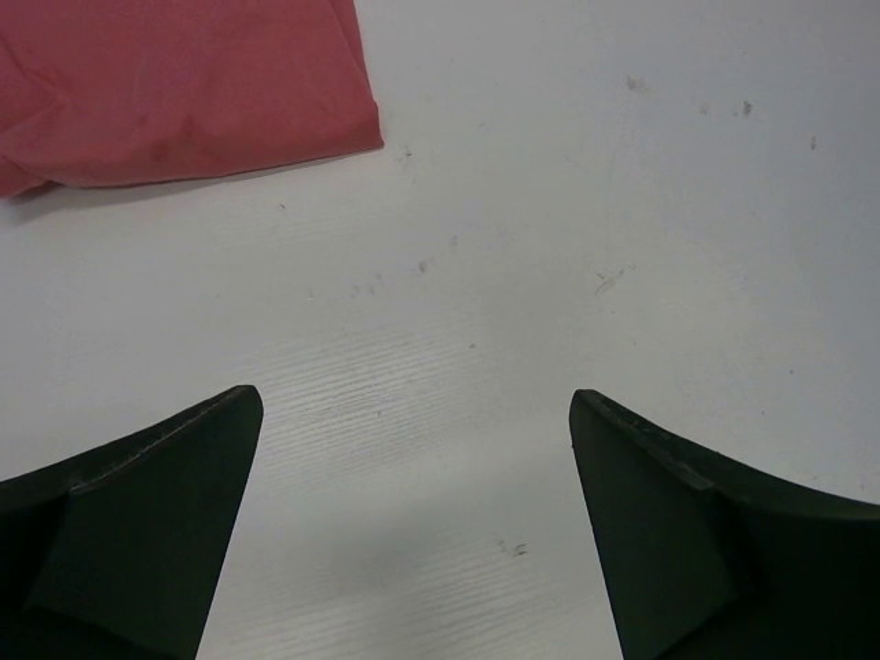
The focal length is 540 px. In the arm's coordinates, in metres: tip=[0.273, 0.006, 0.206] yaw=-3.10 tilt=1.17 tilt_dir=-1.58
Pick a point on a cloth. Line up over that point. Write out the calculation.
Cloth: pixel (124, 92)
Going straight down, the gripper lands at: (387, 450)
Offset right in the image ≈ -0.172 m
Offset up in the image ≈ 0.212 m
Image right, in the arm's axes = (cos(yaw), sin(yaw)) = (cos(-3.10), sin(-3.10)) = (-0.999, -0.042)
Image up, in the arm's axes = (-sin(yaw), cos(yaw)) = (0.042, -0.999)
Move = offset right * image right + offset up * image up = -0.172 * (-0.999, -0.042) + 0.212 * (0.042, -0.999) = (0.181, -0.205) m
Target = tip + move = (0.273, 0.006) + (0.181, -0.205) = (0.454, -0.199) m
Distance to move = sqrt(0.181^2 + (-0.205)^2) = 0.273 m
Already lined up (within 0.02 m)? 0.273 >= 0.02, so no
